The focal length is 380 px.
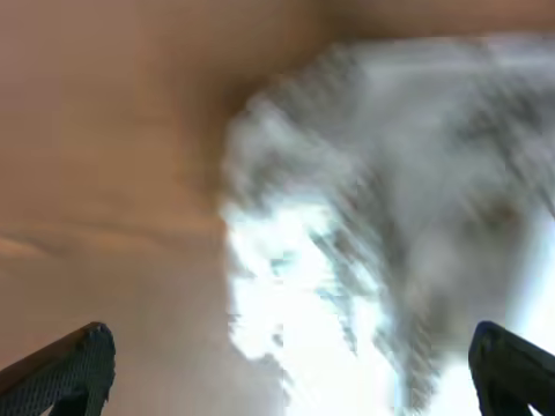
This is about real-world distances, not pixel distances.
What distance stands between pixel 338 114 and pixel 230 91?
0.064m

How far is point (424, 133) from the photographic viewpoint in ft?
0.711

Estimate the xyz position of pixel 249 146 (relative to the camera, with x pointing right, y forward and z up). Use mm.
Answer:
(-16, 217, 36)

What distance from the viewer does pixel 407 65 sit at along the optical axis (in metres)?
0.218

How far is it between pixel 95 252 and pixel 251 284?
0.302 feet

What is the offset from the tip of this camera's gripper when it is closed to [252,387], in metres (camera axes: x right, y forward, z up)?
(-0.016, 0.122, -0.071)

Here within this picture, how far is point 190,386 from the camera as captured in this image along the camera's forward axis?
0.218m

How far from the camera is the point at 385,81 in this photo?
0.714ft

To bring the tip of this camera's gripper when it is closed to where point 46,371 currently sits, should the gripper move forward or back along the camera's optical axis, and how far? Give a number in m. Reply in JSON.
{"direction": "back", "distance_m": 0.021}

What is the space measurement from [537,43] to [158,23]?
0.223 meters

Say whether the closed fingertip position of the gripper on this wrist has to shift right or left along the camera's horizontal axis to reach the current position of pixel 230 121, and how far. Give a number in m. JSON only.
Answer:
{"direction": "left", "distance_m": 0.028}

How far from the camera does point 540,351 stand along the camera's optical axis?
0.072m

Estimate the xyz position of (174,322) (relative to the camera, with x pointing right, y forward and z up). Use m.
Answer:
(-0.060, 0.218, -0.066)

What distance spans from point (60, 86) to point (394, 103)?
0.195m

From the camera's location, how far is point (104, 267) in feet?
0.715

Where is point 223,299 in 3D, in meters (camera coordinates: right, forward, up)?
(-0.031, 0.218, -0.053)

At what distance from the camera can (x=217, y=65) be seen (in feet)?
0.716

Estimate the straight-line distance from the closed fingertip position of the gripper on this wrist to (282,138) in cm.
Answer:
14.3

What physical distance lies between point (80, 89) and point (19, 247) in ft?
0.323

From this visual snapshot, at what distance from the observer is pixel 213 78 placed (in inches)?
8.59

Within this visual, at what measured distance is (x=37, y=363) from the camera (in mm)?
74
